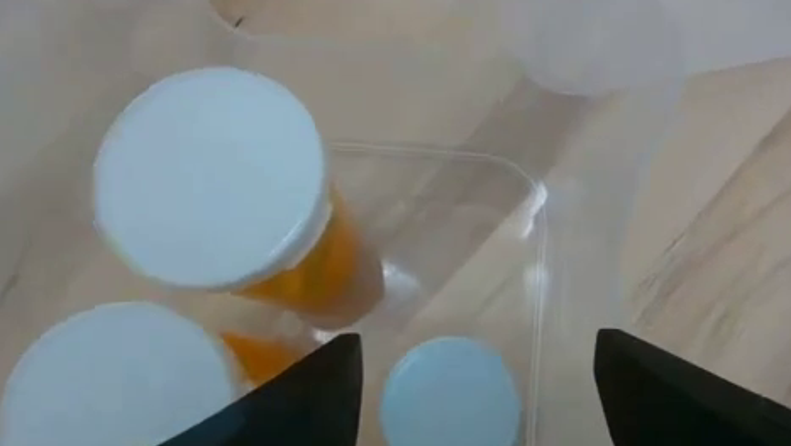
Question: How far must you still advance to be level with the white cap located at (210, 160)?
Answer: 10 millimetres

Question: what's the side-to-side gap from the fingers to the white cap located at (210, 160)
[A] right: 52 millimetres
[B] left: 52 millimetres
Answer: [B]

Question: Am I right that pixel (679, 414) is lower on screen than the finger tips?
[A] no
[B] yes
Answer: [B]

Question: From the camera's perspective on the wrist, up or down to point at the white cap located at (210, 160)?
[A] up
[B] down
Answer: [A]

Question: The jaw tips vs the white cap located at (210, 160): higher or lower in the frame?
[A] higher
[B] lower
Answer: [B]

